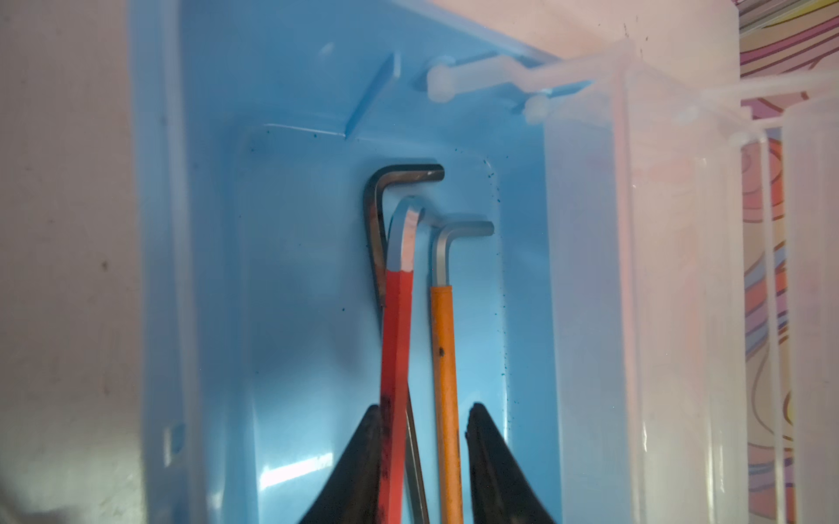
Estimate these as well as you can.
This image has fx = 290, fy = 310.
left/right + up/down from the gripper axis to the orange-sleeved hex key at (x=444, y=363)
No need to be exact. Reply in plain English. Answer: The in-plane displacement from the gripper axis to the orange-sleeved hex key at (x=444, y=363) amounts to 13 mm to the right and 26 mm down.
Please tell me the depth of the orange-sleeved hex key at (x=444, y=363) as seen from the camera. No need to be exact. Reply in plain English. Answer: The range from the camera to the orange-sleeved hex key at (x=444, y=363) is 151 mm.
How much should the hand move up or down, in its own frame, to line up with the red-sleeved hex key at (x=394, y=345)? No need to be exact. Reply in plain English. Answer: On the wrist cam picture, the red-sleeved hex key at (x=394, y=345) is away from where the fingers aim, vertically, by 22 mm up.
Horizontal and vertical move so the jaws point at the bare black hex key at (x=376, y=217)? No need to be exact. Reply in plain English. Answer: For the TCP to aim directly at the bare black hex key at (x=376, y=217), the required in-plane correction is 20 mm to the left and 42 mm up.
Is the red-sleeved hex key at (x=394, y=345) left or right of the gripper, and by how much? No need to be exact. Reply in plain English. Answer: Compared with the fingertips, the red-sleeved hex key at (x=394, y=345) sits off to the side by 8 mm to the left.
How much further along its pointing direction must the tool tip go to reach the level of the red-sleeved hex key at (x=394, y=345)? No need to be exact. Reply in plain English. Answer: Counting only the direction the gripper points, the red-sleeved hex key at (x=394, y=345) is ahead of the jaw tips by 11 mm.
